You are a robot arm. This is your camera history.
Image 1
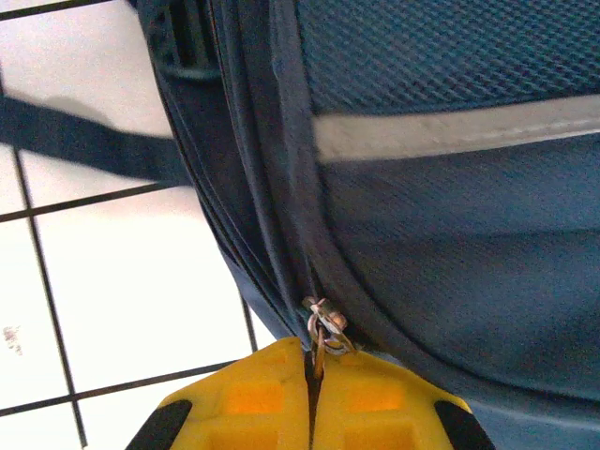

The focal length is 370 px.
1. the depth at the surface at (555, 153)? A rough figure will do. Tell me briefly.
About 7 centimetres from the camera.
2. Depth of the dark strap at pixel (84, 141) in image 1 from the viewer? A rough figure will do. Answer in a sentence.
That's 19 centimetres.
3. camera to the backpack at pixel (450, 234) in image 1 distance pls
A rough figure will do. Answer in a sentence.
The depth is 8 centimetres.
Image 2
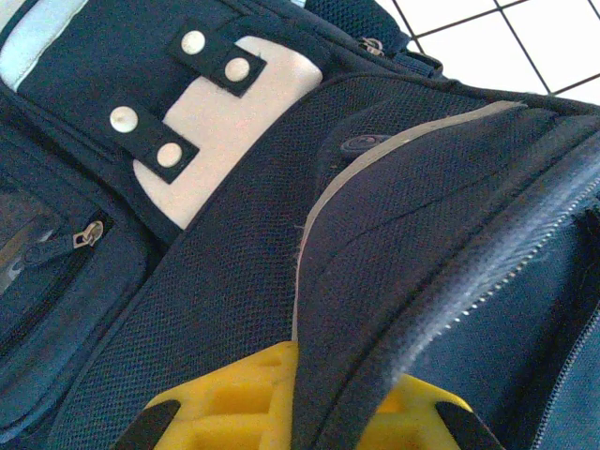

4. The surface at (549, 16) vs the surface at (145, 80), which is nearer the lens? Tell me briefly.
the surface at (145, 80)
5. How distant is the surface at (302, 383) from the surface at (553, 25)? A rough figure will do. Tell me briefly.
Roughly 45 centimetres.
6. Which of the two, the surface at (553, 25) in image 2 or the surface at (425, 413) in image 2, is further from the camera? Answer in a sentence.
I think the surface at (553, 25) in image 2.
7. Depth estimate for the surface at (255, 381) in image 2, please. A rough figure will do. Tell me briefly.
Close to 7 centimetres.
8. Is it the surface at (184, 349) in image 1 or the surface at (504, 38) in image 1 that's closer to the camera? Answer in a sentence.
The surface at (504, 38) in image 1 is nearer the lens.
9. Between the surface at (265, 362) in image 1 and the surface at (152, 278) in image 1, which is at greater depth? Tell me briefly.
the surface at (152, 278) in image 1
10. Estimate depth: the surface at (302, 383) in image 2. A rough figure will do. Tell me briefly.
7 centimetres from the camera.
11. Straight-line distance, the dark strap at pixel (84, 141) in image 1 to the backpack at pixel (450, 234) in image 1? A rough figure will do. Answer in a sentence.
That's roughly 19 centimetres.
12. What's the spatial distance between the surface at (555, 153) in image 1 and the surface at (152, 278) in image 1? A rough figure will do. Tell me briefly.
approx 18 centimetres
